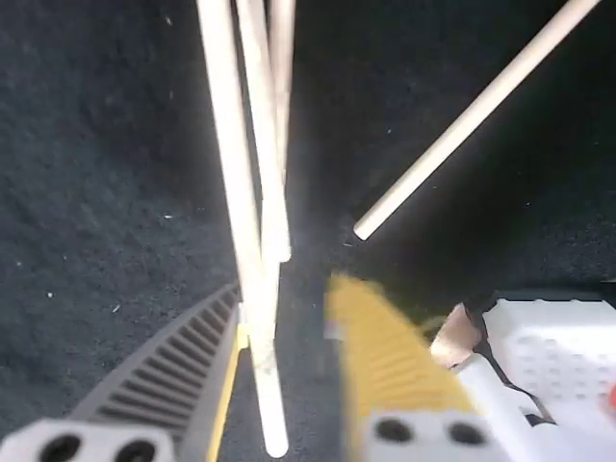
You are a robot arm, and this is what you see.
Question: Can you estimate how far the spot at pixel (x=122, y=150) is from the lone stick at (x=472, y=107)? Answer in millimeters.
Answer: 101

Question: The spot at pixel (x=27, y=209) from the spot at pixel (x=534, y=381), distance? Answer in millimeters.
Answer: 179

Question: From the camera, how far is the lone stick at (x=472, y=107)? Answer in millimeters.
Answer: 127

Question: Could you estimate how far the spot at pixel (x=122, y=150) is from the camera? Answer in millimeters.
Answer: 124

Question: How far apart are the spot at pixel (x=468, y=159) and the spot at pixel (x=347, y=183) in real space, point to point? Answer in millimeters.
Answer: 38

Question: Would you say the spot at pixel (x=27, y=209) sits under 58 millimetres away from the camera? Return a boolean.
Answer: false

